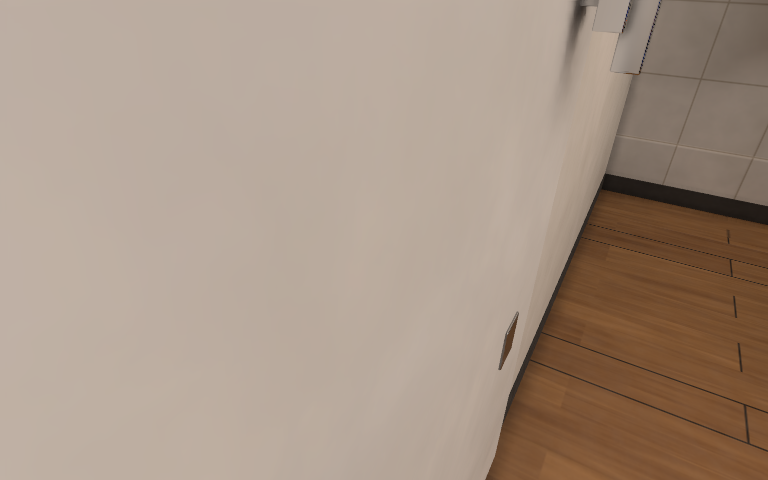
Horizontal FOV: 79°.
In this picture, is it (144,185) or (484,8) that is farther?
(484,8)

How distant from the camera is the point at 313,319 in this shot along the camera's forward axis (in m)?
0.19

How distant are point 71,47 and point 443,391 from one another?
0.41m

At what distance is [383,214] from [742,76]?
7.912 feet

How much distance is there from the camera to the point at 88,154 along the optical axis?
0.09 m

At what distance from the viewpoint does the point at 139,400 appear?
123 mm

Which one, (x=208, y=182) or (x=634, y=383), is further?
(x=634, y=383)

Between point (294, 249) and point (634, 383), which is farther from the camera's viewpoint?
point (634, 383)

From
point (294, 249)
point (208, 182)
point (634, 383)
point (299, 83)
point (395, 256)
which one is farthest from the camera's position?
point (634, 383)

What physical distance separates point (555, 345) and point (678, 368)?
358mm

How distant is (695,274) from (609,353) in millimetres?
669

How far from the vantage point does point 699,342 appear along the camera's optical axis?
1.51 metres

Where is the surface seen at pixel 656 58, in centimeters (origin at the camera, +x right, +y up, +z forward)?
(122.6, 81.6, 208.9)

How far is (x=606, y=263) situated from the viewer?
6.174 feet

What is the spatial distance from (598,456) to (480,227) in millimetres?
1052

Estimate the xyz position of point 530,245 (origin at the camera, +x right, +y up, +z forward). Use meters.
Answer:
(0.213, -0.008, 0.674)

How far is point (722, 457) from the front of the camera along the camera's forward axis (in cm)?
116.3

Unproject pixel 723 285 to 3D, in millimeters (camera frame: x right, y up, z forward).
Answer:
(1291, -173, 1766)

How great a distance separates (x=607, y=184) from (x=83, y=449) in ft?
8.74

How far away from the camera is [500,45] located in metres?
0.30

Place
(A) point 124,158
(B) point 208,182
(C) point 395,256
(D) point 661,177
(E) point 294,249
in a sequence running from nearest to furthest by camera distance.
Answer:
(A) point 124,158, (B) point 208,182, (E) point 294,249, (C) point 395,256, (D) point 661,177

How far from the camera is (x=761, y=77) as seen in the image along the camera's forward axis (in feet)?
6.36

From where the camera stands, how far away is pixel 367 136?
18.8 centimetres
